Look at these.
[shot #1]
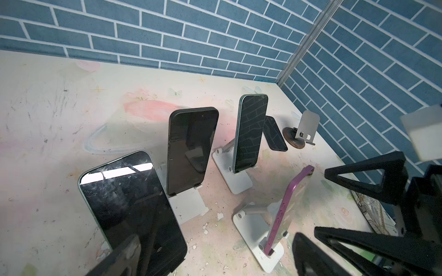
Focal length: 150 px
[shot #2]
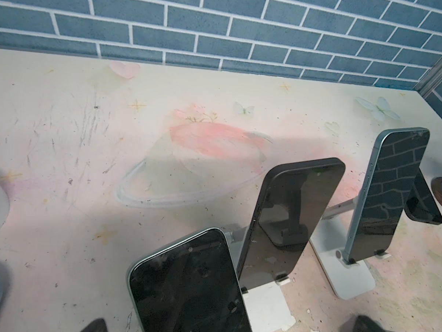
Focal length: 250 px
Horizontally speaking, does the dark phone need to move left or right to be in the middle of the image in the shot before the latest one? right
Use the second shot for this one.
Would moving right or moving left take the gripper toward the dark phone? right
